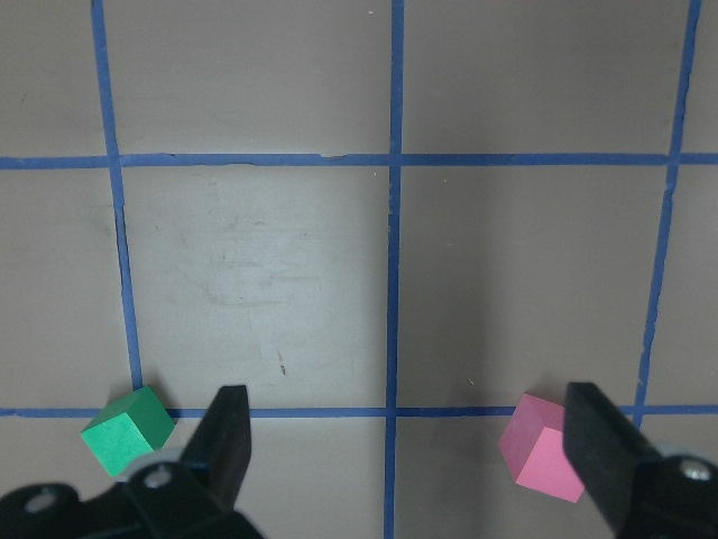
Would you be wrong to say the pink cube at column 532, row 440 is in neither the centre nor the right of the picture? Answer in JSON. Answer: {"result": "yes"}
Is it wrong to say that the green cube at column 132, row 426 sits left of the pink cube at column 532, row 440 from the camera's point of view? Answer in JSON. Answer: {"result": "no"}
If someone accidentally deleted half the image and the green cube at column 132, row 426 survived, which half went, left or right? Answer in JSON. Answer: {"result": "right"}
